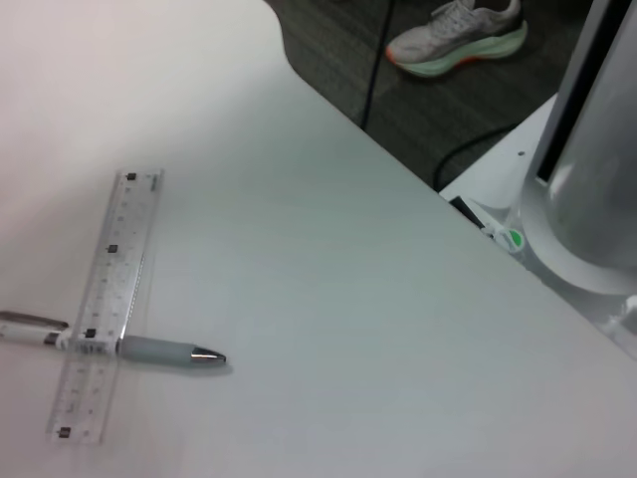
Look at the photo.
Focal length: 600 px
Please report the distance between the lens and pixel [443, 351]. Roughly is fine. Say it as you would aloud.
three hundred millimetres
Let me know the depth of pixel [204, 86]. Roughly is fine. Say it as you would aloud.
three hundred ninety millimetres
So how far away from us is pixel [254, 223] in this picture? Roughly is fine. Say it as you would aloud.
three hundred forty-three millimetres
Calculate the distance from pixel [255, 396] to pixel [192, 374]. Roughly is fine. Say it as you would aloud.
thirty-five millimetres
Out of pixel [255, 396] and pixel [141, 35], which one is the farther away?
pixel [141, 35]
